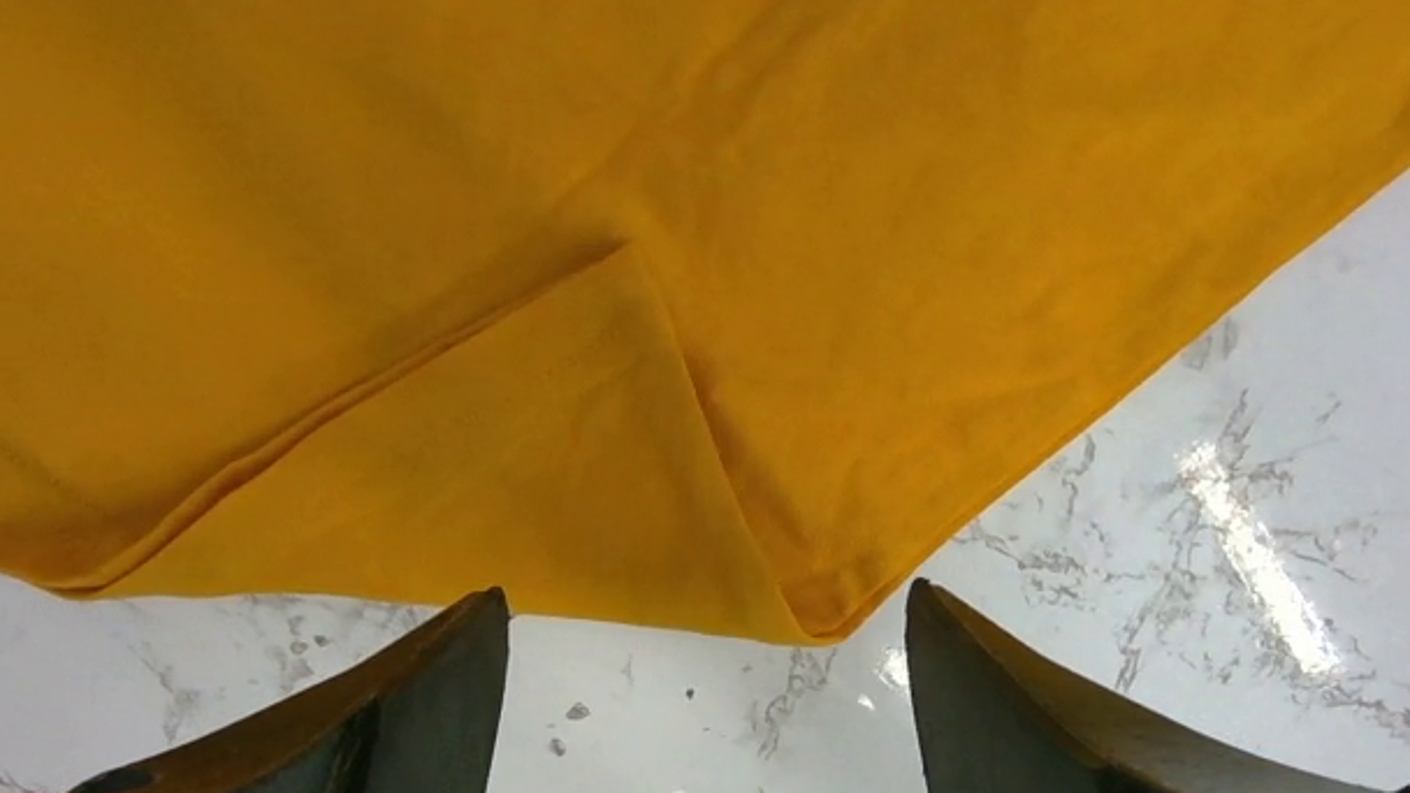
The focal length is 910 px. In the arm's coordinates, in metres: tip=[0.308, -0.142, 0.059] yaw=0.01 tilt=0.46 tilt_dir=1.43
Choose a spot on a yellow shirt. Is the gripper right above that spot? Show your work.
Yellow shirt: at (645, 279)
Going straight down, the gripper lands at: (691, 501)
Offset right in the image ≈ -0.008 m
Offset up in the image ≈ 0.045 m
Image right, in the arm's axes = (cos(yaw), sin(yaw)) = (cos(0.01), sin(0.01)) = (1.000, 0.010)
Image up, in the arm's axes = (-sin(yaw), cos(yaw)) = (-0.010, 1.000)
Move = offset right * image right + offset up * image up = -0.008 * (1.000, 0.010) + 0.045 * (-0.010, 1.000) = (-0.008, 0.045) m
Goal = tip + move = (0.308, -0.142) + (-0.008, 0.045) = (0.300, -0.097) m
Length of the move = sqrt((-0.008)^2 + 0.045^2) = 0.046 m
Lined up (within 0.02 m)? 0.046 >= 0.02, so no
